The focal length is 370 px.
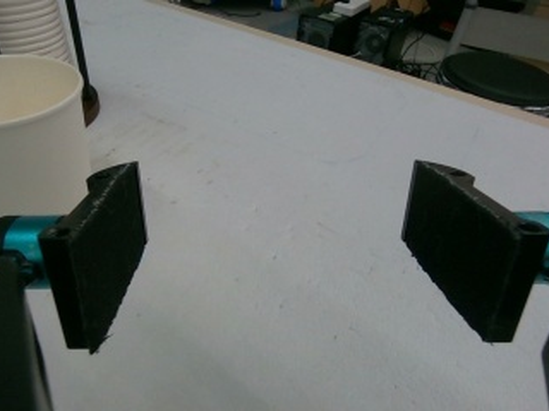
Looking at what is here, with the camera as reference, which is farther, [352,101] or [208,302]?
[352,101]

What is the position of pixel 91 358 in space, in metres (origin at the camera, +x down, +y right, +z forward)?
(0.072, -0.086, 0.169)

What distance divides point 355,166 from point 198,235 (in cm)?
14.3

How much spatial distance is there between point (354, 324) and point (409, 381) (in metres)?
0.035

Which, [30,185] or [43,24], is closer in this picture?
[30,185]

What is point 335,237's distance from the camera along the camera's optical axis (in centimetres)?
24.5

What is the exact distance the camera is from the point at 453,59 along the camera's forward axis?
110.8 cm

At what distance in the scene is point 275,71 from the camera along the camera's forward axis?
1.392 ft

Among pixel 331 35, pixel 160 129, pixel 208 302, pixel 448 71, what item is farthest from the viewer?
pixel 331 35

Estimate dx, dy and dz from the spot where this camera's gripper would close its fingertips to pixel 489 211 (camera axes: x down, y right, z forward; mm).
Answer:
(-5, 45, -31)

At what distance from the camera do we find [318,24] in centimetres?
159.2

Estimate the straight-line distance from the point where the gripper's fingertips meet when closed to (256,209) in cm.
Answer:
14.3

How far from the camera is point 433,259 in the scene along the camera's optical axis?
0.103m

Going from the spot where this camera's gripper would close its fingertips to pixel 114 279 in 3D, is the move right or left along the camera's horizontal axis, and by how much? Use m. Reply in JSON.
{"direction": "left", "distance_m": 0.039}

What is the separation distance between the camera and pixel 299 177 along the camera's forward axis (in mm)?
287

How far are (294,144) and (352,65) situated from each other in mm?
198

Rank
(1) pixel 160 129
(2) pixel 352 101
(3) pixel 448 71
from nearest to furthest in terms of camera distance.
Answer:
(1) pixel 160 129 < (2) pixel 352 101 < (3) pixel 448 71

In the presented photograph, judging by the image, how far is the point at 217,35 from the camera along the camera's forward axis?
1.616 feet

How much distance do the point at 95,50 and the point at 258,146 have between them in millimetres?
265

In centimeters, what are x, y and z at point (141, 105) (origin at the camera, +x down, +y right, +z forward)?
(-9.4, -12.5, 34.1)

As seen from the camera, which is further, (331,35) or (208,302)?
(331,35)

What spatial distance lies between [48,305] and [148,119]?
0.626ft

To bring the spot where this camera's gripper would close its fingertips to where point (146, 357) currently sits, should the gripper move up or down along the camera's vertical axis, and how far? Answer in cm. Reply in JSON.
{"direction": "down", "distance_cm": 6.6}

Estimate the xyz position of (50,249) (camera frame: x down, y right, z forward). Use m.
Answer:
(0.008, -0.043, 0.068)

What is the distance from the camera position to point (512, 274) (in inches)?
2.98

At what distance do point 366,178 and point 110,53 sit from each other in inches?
12.99

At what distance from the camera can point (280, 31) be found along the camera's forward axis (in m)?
2.655
